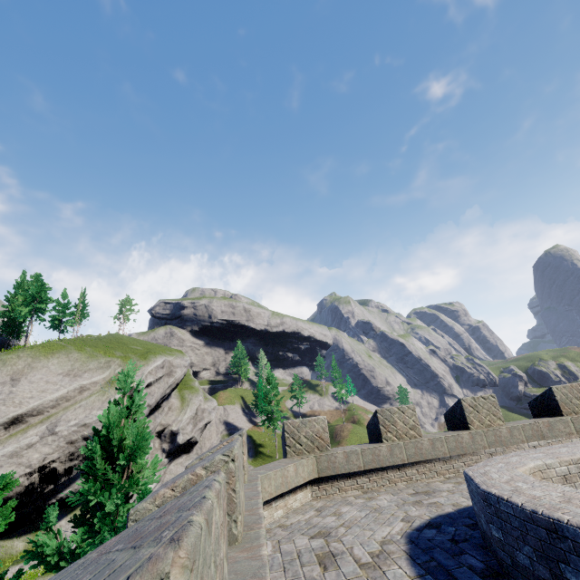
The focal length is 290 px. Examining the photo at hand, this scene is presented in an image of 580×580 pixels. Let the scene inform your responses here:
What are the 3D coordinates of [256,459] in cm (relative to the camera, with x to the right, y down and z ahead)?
(-611, 3054, 5212)

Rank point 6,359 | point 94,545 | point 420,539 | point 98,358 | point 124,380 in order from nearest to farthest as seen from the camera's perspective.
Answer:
point 420,539 < point 94,545 < point 124,380 < point 6,359 < point 98,358

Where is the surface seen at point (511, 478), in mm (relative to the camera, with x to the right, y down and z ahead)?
(3376, 2865, 4418)

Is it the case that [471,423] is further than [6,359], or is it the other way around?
[6,359]

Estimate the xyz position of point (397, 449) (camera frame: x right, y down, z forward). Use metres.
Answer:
(3.18, 4.71, 8.59)

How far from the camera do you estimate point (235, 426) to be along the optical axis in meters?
58.8

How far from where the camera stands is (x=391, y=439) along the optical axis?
9.01 m

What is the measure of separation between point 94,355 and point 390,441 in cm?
4054

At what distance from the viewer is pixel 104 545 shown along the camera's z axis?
1764 millimetres

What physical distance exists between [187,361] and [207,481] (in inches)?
2000

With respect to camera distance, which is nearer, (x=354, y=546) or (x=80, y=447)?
(x=354, y=546)

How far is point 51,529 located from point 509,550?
821 cm

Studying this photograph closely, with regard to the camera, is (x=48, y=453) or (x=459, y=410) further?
(x=48, y=453)

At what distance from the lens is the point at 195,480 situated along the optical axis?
3418 millimetres

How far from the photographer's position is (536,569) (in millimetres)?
3289

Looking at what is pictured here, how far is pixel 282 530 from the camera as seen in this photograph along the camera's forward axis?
6.22 meters

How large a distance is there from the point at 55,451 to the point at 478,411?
37.0m

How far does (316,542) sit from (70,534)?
4096 cm

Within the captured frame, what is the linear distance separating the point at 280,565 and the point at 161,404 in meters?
45.4

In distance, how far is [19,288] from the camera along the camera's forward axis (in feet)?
176

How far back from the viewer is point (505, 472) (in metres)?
4.72

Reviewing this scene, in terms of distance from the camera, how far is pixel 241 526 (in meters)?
3.39

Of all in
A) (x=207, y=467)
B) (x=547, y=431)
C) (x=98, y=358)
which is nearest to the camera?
(x=207, y=467)
